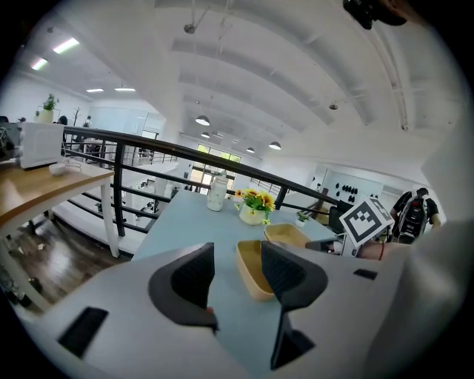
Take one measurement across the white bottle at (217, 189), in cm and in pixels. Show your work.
Physical span ≈ 17.9 cm
Opposite edges: (213, 209), (221, 172)
Span in pixels = √((221 - 213)² + (209 - 172)²) = 38 px
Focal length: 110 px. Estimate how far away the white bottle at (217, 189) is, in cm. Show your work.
Depth = focal length · physical span / span in pixels = 110 · 17.9 / 38 = 51.8 cm
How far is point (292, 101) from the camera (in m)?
2.88
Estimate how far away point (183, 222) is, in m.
0.37
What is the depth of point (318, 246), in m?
0.20
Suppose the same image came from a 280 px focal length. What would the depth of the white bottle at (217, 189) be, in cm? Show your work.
Depth = focal length · physical span / span in pixels = 280 · 17.9 / 38 = 131.9 cm
